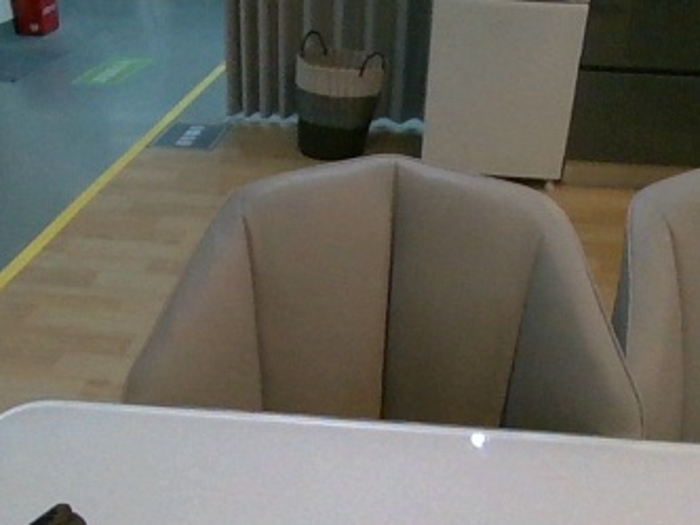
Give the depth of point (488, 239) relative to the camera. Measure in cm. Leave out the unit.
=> 79.5
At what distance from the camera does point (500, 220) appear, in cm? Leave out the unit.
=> 79.4
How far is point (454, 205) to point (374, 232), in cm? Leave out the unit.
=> 8.0
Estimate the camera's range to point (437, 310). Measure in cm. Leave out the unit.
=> 80.7
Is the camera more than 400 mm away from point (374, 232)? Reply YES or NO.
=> YES
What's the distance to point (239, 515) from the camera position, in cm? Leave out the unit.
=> 62.6
